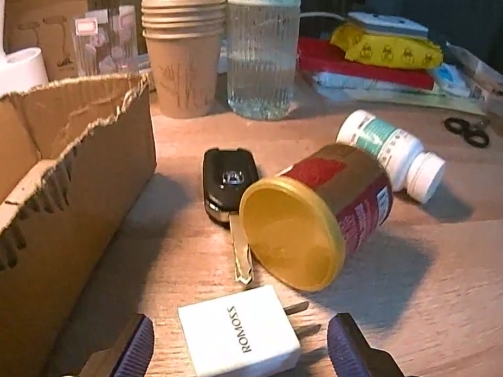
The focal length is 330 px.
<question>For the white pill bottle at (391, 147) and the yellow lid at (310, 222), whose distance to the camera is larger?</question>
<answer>The white pill bottle is the farther one.</answer>
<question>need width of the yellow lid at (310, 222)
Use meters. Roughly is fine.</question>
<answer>Best guess: 0.05 meters.</answer>
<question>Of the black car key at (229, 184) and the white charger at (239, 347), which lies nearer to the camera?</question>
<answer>The white charger is in front.</answer>
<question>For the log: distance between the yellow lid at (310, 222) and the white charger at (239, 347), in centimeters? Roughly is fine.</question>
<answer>6 centimeters or so.</answer>
